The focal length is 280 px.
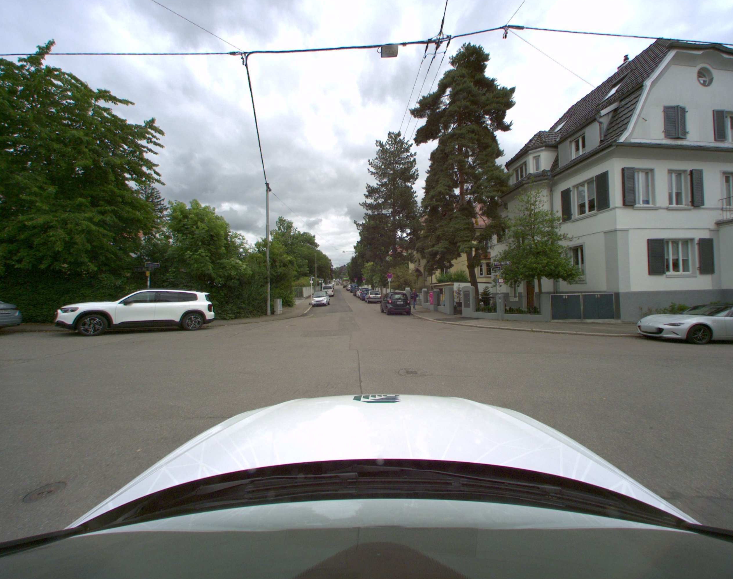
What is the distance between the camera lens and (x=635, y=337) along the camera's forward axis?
976 centimetres

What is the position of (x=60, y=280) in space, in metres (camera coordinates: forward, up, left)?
(12.40, 0.38, 13.10)

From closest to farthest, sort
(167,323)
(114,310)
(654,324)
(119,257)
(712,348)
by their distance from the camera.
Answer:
(712,348) → (654,324) → (114,310) → (167,323) → (119,257)

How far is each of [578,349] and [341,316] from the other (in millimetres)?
12958

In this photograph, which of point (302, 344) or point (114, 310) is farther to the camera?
point (114, 310)

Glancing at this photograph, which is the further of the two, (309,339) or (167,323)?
(167,323)

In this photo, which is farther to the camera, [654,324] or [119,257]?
[119,257]

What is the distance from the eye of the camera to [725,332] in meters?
8.27

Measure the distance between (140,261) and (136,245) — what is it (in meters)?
2.27

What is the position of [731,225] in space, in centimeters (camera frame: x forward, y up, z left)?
(1304, 299, -1742)

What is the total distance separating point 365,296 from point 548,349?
2855 centimetres

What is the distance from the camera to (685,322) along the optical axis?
27.8ft

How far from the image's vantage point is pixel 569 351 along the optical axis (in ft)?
23.3

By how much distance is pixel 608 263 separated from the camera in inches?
528

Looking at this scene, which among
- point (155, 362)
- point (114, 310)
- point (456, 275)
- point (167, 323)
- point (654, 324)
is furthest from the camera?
point (456, 275)

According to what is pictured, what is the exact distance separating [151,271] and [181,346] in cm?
760

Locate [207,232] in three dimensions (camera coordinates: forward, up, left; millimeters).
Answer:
(15150, 2989, 8412)

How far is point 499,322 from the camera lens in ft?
44.2

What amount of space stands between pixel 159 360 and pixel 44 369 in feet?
6.18

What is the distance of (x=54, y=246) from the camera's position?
1132cm

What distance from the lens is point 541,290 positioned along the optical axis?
16.6m

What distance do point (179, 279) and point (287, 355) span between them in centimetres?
1109

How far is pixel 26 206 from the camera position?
11.5m
